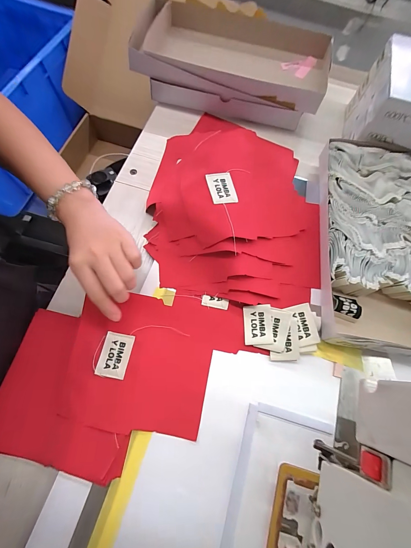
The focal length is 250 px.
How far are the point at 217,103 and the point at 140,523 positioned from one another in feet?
1.988

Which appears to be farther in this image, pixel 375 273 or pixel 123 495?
pixel 375 273

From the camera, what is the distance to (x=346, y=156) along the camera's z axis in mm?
389

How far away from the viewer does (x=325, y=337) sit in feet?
1.028

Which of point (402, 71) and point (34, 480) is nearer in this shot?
point (34, 480)

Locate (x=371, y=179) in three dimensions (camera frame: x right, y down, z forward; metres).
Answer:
(0.250, -0.142, 0.374)

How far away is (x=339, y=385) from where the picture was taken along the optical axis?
0.989 ft

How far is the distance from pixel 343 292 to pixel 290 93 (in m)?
0.341

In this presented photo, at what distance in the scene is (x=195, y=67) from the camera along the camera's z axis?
40.4 centimetres

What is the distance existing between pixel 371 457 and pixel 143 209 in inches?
15.04

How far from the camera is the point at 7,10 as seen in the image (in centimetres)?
63.8

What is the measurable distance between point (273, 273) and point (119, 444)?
269mm

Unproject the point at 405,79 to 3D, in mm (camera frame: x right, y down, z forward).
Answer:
(342, -334, 425)

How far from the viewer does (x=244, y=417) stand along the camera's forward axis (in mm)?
283

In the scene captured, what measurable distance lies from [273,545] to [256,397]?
0.123 m

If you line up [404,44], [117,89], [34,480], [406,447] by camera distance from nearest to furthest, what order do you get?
1. [406,447]
2. [34,480]
3. [404,44]
4. [117,89]

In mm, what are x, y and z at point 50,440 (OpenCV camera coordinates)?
(-174, 187, 279)

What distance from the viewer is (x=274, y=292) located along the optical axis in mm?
330

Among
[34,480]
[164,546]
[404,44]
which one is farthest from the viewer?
[404,44]

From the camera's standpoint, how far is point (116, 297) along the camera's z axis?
0.870ft

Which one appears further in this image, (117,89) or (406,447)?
(117,89)

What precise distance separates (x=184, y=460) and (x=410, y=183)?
1.597 ft

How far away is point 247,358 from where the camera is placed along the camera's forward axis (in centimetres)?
30.7
